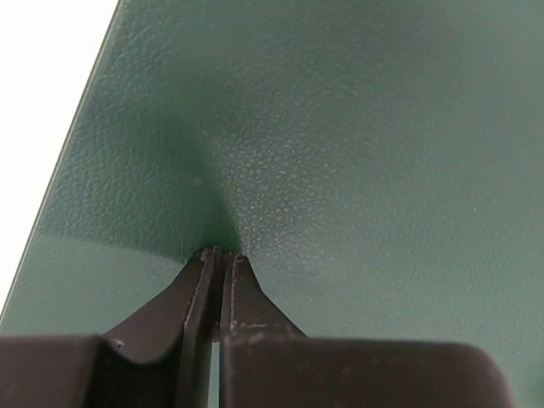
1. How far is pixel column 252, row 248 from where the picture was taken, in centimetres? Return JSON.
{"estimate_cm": 14.7}
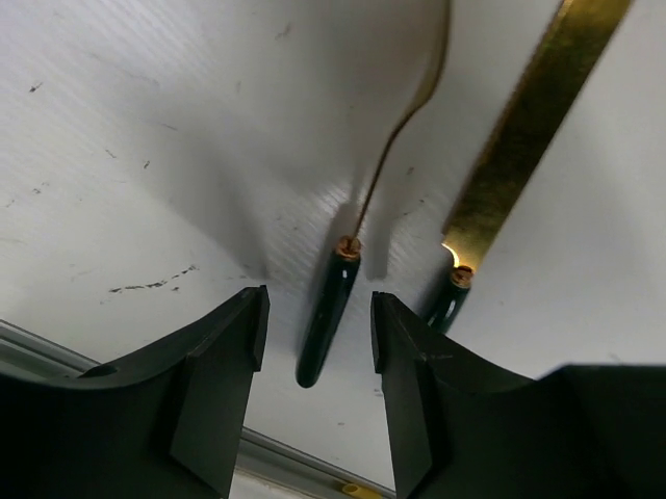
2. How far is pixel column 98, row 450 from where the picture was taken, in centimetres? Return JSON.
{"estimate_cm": 5.5}
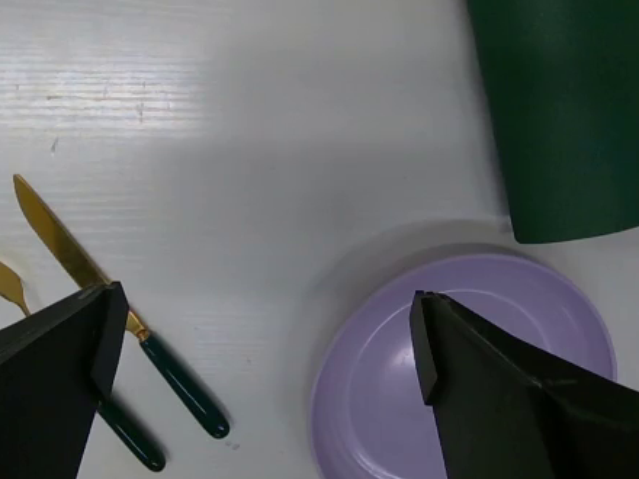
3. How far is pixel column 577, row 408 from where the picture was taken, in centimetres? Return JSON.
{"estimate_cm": 7.5}
